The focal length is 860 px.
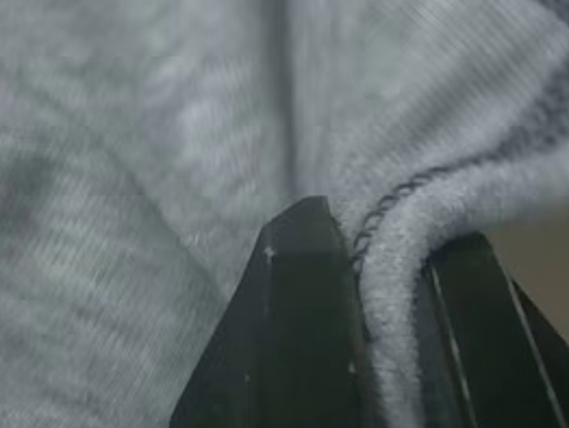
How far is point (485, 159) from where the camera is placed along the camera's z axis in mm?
89

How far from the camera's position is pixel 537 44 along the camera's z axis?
0.098 metres

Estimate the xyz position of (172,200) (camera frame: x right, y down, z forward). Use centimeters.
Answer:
(-1.3, -0.2, 9.9)

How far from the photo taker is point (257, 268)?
0.258ft

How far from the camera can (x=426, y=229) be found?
81 millimetres

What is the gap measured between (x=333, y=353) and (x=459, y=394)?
10 millimetres

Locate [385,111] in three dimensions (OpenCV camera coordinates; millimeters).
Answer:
(11, -11, 94)

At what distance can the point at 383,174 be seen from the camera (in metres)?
0.089

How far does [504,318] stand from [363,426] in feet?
0.054

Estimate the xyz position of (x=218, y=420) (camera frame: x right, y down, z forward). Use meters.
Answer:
(-0.005, 0.016, 0.068)

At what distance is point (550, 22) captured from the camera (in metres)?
0.100

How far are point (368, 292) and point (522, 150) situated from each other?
0.025m

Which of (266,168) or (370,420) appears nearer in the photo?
(370,420)

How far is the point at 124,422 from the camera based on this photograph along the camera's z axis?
87 mm

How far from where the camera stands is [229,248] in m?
0.095

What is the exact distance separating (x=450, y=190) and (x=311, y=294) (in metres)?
0.019

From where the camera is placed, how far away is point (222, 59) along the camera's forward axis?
106 mm

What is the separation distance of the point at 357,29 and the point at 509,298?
41 mm
